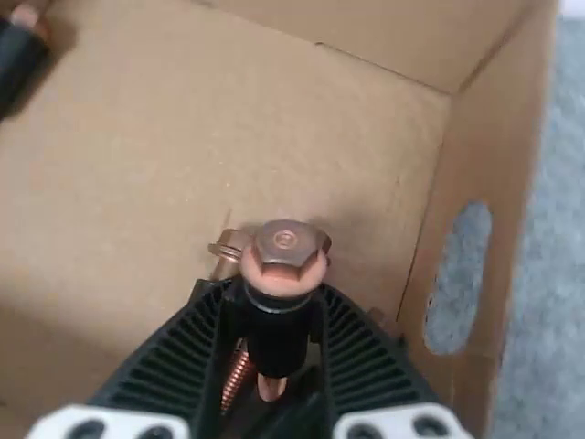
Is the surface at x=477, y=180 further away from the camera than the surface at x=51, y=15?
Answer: No
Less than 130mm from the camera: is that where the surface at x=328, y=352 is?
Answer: Yes
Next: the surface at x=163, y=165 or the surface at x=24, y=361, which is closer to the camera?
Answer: The surface at x=24, y=361
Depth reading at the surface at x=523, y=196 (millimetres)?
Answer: Around 106mm
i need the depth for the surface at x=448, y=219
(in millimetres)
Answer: Around 144mm
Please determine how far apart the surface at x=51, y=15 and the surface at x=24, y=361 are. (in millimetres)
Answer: Around 140mm
